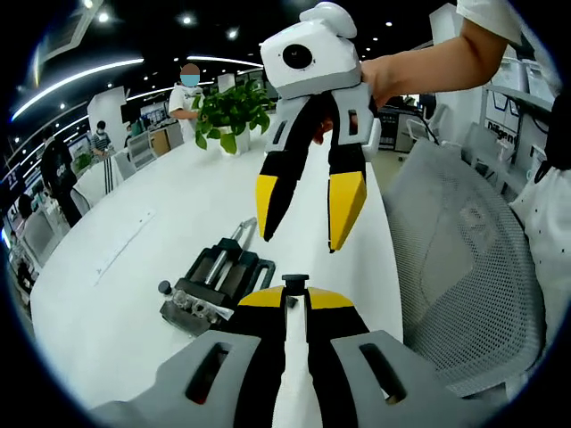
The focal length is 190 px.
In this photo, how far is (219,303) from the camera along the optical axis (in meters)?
0.18

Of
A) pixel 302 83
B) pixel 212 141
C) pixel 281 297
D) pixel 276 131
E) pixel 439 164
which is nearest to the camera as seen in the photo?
pixel 281 297

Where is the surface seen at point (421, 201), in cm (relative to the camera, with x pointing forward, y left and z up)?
(27.8, -22.9, 1.1)

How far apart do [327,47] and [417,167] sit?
316 millimetres

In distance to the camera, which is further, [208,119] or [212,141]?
[212,141]

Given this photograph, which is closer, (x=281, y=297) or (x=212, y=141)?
(x=281, y=297)

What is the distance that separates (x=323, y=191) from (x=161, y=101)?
21.773 feet

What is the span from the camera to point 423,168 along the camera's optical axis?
29.4 centimetres

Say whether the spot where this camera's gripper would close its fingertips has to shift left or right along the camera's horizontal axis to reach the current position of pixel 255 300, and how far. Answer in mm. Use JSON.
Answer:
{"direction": "left", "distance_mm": 22}

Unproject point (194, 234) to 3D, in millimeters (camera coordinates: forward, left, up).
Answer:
(353, 204, -56)

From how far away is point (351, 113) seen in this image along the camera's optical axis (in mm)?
124

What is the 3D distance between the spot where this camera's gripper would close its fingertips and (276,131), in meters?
0.13

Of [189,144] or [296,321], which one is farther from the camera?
[189,144]

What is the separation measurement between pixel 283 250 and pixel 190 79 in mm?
1744

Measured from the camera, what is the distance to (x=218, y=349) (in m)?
0.05

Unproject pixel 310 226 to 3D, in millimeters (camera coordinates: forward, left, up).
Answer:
(348, -33, -35)

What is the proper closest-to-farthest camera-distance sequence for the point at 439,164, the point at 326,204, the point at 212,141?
the point at 439,164
the point at 326,204
the point at 212,141

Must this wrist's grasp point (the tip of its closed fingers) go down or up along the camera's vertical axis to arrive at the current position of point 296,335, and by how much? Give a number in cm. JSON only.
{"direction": "down", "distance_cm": 9.2}

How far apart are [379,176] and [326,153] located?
5.081 ft

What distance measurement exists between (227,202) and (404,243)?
0.39 m

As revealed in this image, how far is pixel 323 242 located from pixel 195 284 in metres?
0.21

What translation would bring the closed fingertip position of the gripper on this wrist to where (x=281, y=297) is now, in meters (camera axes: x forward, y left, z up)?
(-0.019, 0.009, 0.009)

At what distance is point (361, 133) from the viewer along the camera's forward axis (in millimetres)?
114

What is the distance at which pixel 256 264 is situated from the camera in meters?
0.27

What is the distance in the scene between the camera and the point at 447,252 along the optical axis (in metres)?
0.19

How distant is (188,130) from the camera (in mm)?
1357

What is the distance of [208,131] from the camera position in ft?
2.10
